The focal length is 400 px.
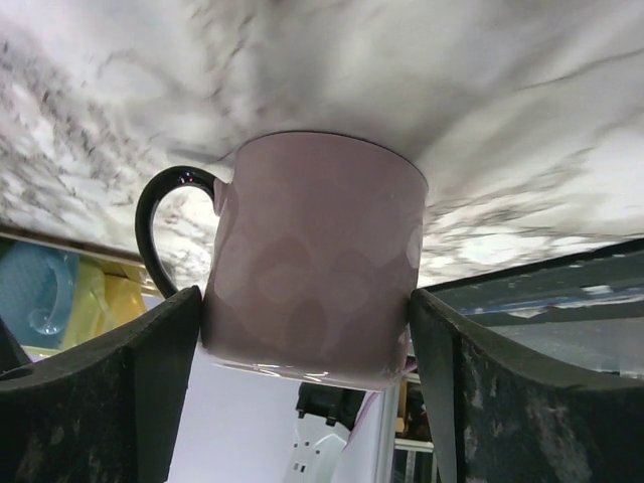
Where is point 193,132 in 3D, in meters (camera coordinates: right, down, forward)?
(-0.054, -0.046, 0.161)

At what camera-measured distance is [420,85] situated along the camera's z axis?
0.378 ft

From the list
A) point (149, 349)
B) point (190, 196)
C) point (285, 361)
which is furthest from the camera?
point (190, 196)

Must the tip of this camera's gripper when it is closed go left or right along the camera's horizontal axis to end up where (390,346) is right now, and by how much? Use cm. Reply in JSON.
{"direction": "right", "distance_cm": 2.9}

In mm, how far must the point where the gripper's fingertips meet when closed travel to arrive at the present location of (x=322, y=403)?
440

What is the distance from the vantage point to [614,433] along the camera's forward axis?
0.045 m

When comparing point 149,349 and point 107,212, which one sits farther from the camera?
point 107,212

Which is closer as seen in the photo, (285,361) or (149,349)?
(149,349)

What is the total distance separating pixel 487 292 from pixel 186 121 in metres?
0.263

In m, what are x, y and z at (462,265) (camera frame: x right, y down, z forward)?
(0.093, 0.014, 0.266)

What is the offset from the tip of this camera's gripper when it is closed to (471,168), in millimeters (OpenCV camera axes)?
(63, -49, 4)

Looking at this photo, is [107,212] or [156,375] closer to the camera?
[156,375]

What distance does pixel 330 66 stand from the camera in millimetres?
114

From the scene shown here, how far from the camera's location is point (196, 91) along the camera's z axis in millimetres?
135

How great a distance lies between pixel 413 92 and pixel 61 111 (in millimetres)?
143

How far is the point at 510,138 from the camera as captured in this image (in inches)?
5.19

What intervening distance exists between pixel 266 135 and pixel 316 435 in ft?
1.540

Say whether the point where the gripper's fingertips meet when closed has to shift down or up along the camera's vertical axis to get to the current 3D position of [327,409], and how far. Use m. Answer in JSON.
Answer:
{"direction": "down", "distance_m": 0.204}

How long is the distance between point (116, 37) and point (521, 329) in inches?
16.95

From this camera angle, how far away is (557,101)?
0.367ft

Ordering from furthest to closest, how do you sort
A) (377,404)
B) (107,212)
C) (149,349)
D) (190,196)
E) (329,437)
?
(377,404) → (329,437) → (107,212) → (190,196) → (149,349)

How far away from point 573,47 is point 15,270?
45.4 centimetres

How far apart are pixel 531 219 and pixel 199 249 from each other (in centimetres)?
26.0

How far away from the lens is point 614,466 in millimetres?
46

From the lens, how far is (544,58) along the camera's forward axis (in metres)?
0.099

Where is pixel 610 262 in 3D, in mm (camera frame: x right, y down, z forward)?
(159, 10, 218)

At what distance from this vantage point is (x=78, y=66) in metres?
0.133
